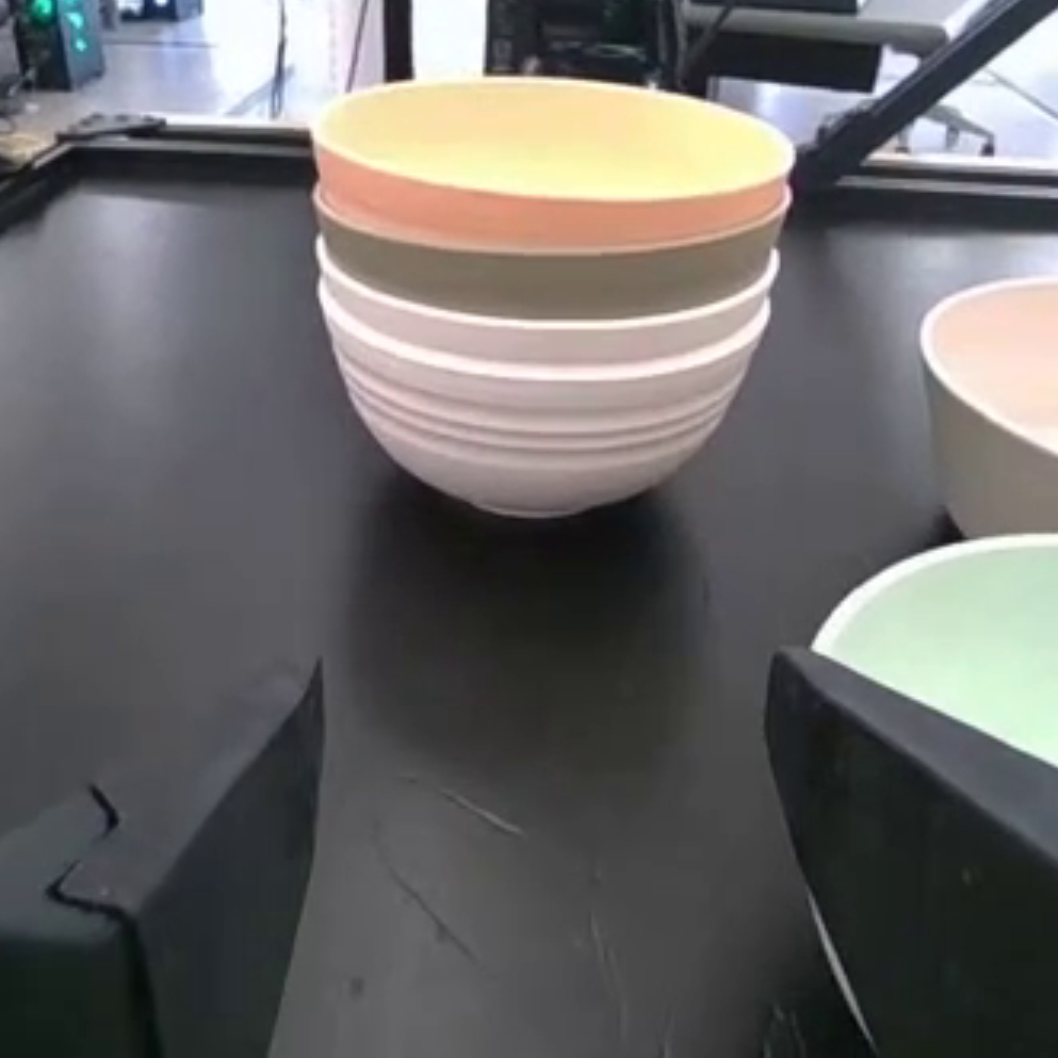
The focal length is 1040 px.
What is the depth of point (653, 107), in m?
0.369
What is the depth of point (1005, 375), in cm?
39.0
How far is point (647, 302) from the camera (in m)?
0.287
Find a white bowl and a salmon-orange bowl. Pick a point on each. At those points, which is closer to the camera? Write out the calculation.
White bowl: at (544, 439), depth ≈ 31.0 cm
Salmon-orange bowl: at (535, 164), depth ≈ 38.8 cm
Comparison: 31.0 < 38.8
Closer: white bowl
